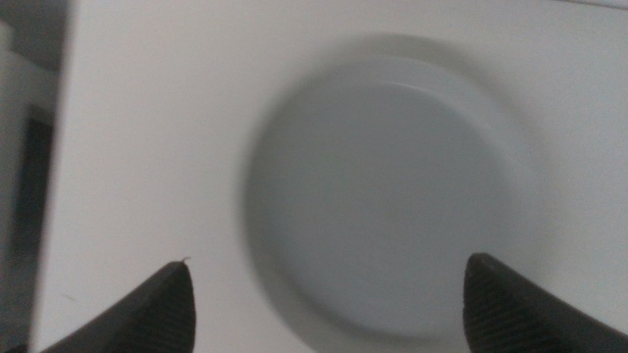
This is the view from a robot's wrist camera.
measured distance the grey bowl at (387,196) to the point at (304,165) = 2.2 inches
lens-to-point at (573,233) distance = 11.3 inches
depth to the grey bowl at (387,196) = 11.3 inches
